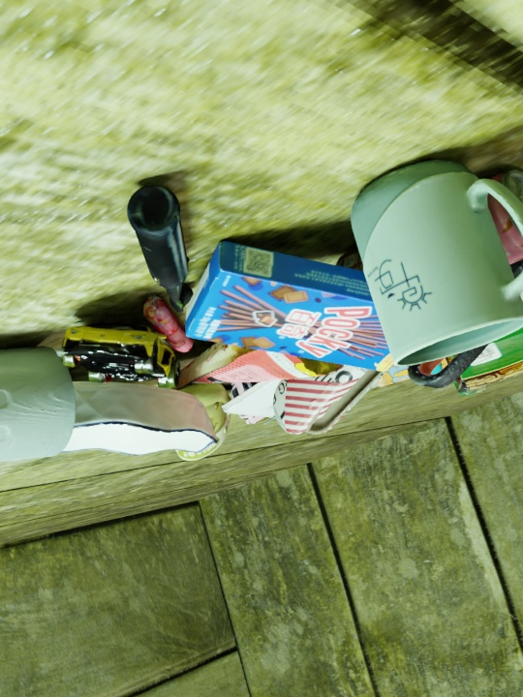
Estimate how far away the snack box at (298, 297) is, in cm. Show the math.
Endpoints: (183, 311), (389, 348)
Physical size ≈ 14.2 cm
Apparent size = √((389 − 183)² + (348 − 311)²) = 209 px
Focal length ≈ 890 px
Distance from the camera = focal length × physical size ÷ apparent size = 890 × 14.2 ÷ 209 = 60.5 cm
